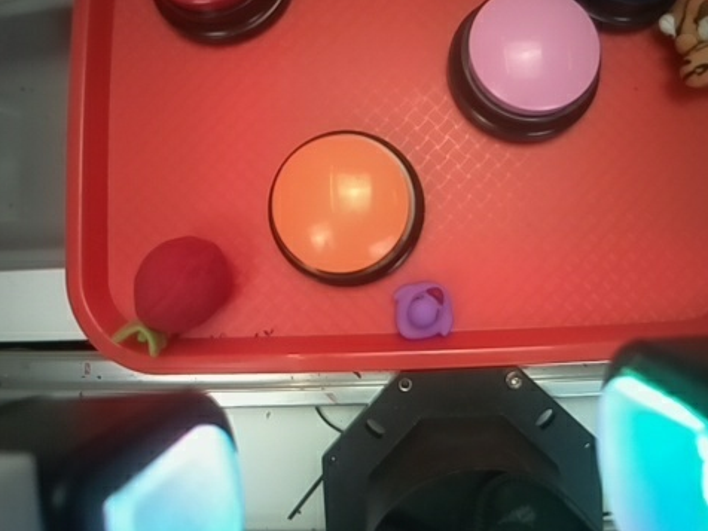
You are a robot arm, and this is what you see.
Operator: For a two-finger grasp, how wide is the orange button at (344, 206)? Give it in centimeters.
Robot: 8.1 centimeters or so.
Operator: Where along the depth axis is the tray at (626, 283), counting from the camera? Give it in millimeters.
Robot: The depth is 286 millimeters.
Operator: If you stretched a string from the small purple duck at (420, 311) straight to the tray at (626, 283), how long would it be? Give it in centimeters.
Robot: It's about 12.4 centimeters.
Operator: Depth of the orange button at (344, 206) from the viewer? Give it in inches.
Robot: 10.0 inches.
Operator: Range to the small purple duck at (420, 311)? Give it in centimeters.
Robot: I'd estimate 26.6 centimeters.
